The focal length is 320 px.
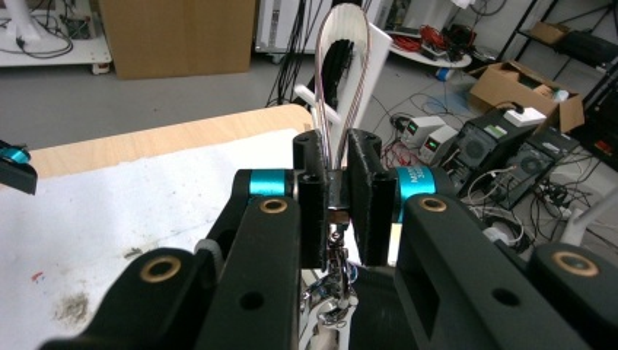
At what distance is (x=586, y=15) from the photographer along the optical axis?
2.211 metres

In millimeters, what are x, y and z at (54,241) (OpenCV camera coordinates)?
(-256, 66, 317)

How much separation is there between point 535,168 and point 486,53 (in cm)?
176.5

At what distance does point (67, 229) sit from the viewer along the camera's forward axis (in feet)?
1.076

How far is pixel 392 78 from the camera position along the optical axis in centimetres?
238.0

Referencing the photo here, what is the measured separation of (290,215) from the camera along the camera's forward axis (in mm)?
73

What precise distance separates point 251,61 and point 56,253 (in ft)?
6.525

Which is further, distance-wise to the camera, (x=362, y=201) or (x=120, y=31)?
(x=120, y=31)

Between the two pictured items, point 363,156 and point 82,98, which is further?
point 82,98

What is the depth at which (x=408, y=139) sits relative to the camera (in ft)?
5.499

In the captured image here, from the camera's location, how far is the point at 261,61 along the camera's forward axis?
2.135m

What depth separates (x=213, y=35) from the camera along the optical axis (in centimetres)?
172.5

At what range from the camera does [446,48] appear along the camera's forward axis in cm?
259.1

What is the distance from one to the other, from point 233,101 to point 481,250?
1.772 meters

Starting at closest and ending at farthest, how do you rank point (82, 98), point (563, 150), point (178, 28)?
point (563, 150), point (82, 98), point (178, 28)

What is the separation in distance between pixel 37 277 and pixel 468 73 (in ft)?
9.794

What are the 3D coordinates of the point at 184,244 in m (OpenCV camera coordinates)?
(-0.135, 0.075, 0.344)
